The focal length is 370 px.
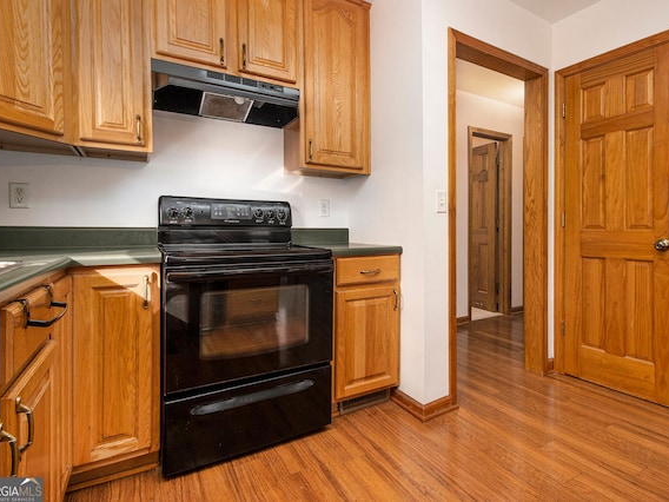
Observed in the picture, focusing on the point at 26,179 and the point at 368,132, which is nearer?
the point at 26,179

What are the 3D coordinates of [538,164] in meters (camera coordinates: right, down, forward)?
(1.40, -0.59, 2.51)

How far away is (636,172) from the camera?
2123 mm

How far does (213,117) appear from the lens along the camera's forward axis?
211 centimetres

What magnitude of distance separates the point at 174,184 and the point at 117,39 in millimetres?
699

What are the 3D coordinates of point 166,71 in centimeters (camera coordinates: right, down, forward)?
(-76, -81, 172)

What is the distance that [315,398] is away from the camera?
184cm

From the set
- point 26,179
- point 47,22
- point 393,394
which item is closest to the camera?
point 47,22

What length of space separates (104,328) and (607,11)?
3.22 metres

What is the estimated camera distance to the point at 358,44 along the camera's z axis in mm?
2276

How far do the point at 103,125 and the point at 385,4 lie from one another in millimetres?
1663

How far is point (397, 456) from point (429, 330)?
63 cm

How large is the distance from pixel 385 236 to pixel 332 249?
1.50ft

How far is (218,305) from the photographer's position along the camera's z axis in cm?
159

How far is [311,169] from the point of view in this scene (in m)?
2.18

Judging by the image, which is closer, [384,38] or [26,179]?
[26,179]

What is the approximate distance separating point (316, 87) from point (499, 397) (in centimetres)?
211

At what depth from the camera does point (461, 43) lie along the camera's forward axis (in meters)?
2.06

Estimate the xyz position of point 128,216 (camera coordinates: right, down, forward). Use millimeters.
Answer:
(-1065, -181, 1975)

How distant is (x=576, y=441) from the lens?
173cm

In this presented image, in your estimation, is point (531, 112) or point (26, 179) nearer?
point (26, 179)

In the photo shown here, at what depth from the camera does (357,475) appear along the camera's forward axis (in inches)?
60.5

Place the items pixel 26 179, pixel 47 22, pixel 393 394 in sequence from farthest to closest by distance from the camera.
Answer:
pixel 393 394 > pixel 26 179 > pixel 47 22
